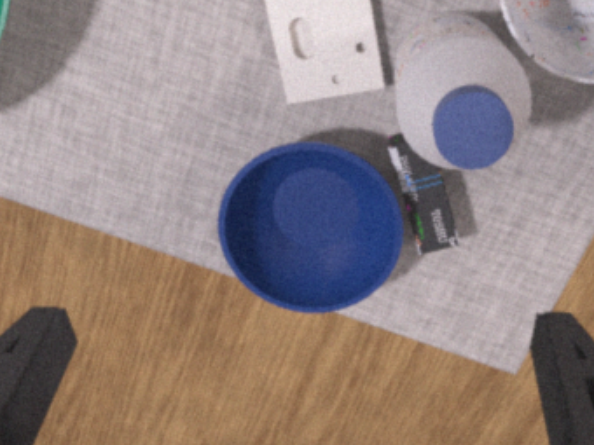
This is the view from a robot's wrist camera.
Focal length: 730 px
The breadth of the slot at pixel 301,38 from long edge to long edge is 0.012 metres.
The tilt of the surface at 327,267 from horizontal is 47 deg.
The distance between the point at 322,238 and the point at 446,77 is 0.167 metres.
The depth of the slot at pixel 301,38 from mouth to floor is 0.007 metres.
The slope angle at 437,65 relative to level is 59 deg.
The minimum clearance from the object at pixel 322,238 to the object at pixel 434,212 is 0.006 metres.
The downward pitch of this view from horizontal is 66 deg.
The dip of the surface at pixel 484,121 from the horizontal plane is 0 deg.
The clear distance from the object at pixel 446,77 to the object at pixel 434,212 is 0.005 metres.
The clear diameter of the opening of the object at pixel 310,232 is 0.093 metres.
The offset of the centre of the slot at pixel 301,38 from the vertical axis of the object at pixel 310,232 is 0.098 metres.
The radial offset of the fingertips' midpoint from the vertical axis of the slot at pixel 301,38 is 0.031 metres.
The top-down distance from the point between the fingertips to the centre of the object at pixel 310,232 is 0.096 metres.
